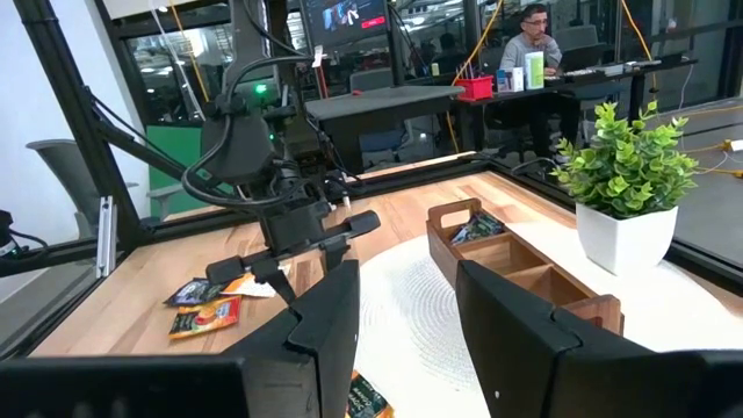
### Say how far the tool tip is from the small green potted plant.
About 32 cm

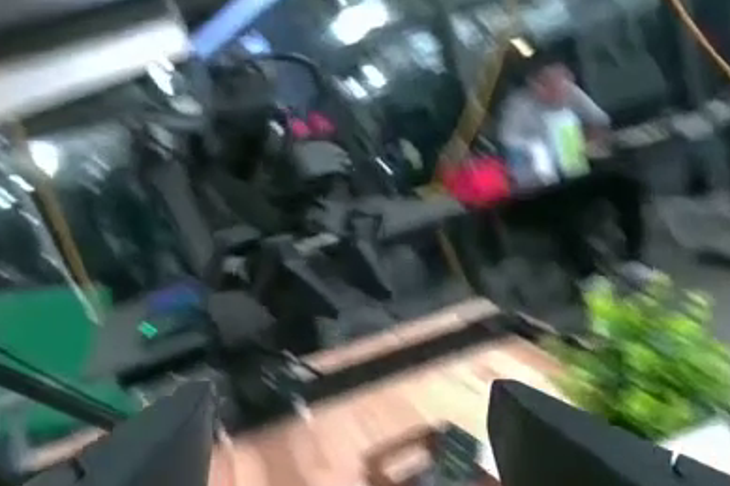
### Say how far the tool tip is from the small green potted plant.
About 34 cm

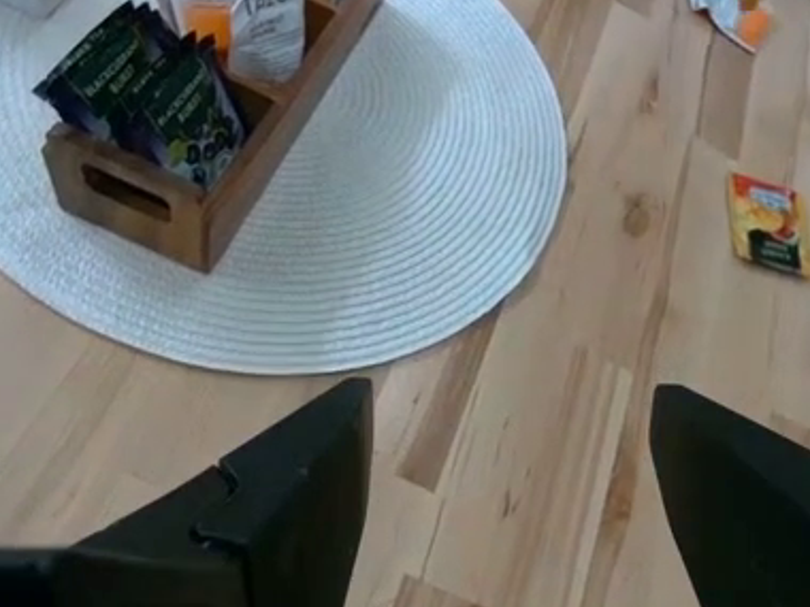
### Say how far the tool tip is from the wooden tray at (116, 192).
About 28 cm

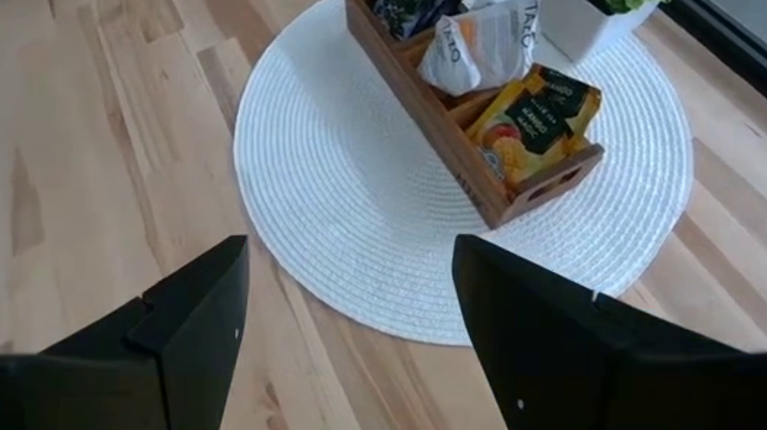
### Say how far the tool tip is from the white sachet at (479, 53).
About 31 cm

